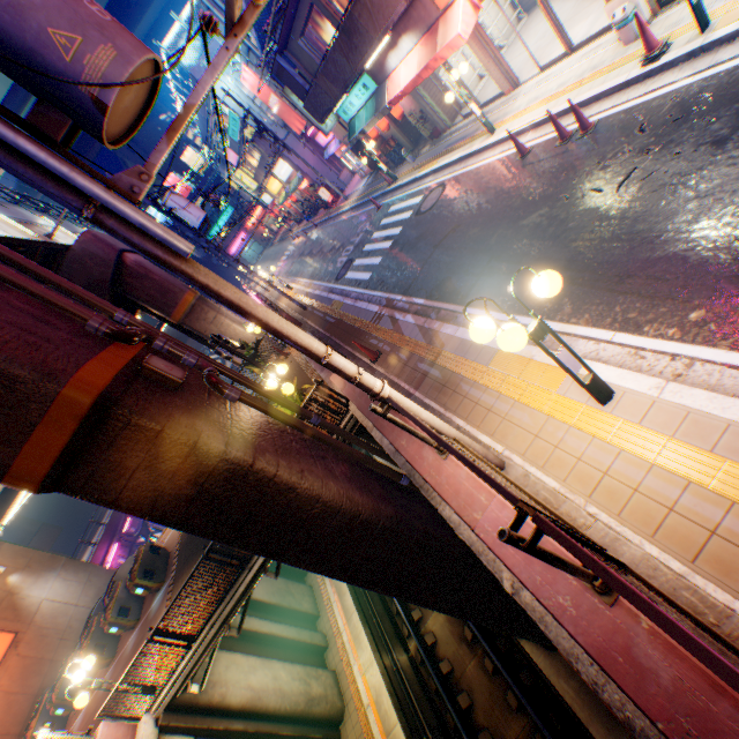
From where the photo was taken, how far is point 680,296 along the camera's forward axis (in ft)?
15.7

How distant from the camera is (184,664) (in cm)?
969

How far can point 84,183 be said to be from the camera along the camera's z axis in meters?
2.76

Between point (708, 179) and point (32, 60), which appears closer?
point (32, 60)

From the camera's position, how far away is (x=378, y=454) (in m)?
8.70

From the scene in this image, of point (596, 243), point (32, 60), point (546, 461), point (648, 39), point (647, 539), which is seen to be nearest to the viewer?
point (32, 60)

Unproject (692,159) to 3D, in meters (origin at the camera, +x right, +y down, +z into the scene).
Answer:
(5.00, -3.25, 5.72)

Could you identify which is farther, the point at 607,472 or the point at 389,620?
the point at 389,620

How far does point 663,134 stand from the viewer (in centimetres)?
646

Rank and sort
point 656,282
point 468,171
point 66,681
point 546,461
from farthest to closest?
1. point 66,681
2. point 468,171
3. point 656,282
4. point 546,461

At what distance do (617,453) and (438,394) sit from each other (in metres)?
3.45

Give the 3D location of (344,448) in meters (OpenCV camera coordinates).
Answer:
(-0.48, 1.52, 7.11)

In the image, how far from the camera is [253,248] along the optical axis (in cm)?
7881

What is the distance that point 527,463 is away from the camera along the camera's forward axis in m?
5.04

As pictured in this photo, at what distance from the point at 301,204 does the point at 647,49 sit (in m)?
33.5

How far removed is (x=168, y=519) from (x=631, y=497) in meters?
5.52

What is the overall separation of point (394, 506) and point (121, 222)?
5745 mm

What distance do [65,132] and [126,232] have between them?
75cm

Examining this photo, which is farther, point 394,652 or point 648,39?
point 394,652

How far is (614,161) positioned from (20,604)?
2869 cm

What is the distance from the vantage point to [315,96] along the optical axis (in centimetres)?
1680

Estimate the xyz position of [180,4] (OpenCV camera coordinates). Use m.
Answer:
(-23.49, -45.47, 45.97)

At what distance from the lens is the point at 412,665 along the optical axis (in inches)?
507
